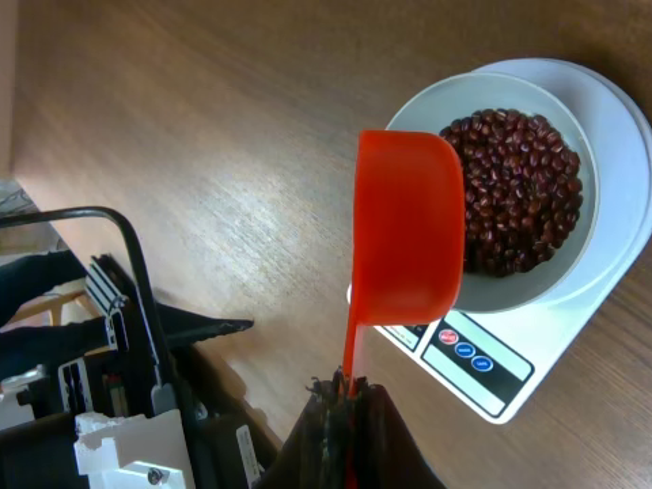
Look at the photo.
Which one is less deep in the scene, the surface at 175,208 or the surface at 440,465?
a. the surface at 440,465
b. the surface at 175,208
a. the surface at 440,465
Which lies at the greater depth: the surface at 63,228 or the surface at 146,95?
a. the surface at 63,228
b. the surface at 146,95
a. the surface at 63,228
How far does the camera sit from the surface at 275,82?
a. 68.7 cm
b. 40.6 cm
c. 116.5 cm
b. 40.6 cm
From this vantage point, how far off is the surface at 304,110?
a. 38.8 cm
b. 25.6 cm
a. 38.8 cm
